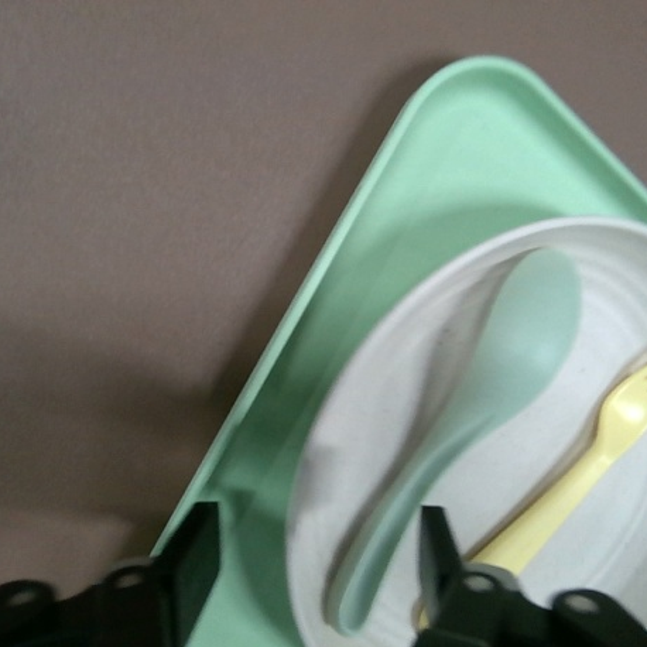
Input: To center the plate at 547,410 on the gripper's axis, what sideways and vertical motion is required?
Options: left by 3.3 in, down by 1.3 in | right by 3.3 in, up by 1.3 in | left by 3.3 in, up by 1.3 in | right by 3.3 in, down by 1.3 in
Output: right by 3.3 in, up by 1.3 in
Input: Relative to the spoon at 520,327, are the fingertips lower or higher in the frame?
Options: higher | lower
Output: lower
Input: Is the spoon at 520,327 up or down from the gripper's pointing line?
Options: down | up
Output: up
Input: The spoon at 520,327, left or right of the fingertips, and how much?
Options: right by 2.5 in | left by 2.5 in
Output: right by 2.5 in
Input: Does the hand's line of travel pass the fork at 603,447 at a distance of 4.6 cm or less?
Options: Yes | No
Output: No
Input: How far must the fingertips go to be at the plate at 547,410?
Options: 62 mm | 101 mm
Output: 101 mm
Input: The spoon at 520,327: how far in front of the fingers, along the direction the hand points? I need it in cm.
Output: 1.5 cm
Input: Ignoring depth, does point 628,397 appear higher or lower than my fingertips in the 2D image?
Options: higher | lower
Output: higher
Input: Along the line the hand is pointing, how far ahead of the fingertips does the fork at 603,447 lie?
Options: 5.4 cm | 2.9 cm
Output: 5.4 cm
